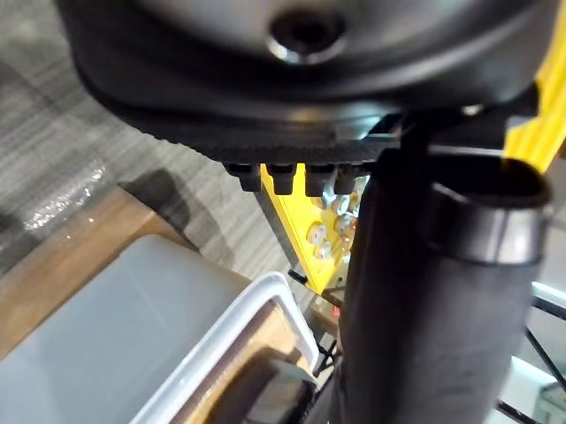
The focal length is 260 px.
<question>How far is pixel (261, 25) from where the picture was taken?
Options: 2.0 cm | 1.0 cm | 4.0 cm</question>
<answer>4.0 cm</answer>
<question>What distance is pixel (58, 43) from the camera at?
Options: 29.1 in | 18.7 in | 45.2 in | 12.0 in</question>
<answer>18.7 in</answer>
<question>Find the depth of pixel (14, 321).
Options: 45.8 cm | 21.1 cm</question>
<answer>45.8 cm</answer>
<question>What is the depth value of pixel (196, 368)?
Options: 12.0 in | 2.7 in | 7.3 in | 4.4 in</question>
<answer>12.0 in</answer>
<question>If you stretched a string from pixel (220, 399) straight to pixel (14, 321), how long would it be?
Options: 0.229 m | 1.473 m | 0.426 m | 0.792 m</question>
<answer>0.426 m</answer>
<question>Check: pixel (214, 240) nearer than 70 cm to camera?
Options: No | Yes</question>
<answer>No</answer>
